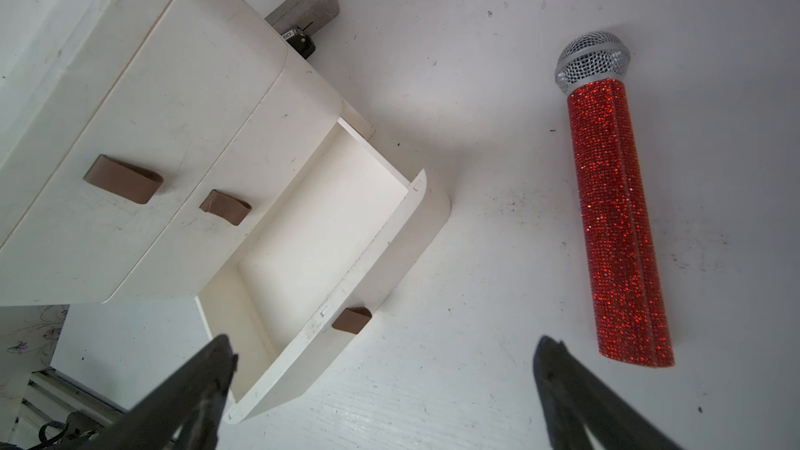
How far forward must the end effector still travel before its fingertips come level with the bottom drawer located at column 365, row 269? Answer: 12.3 centimeters
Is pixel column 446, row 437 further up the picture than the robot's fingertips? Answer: no
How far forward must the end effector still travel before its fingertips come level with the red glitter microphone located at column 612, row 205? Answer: 12.0 centimeters
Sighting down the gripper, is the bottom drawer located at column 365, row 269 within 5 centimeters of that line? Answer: no
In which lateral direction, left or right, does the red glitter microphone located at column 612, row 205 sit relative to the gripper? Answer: right
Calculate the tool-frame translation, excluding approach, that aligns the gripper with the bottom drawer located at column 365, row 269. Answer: left 1.2 centimeters, down 7.6 centimeters
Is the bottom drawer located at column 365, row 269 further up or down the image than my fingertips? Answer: up
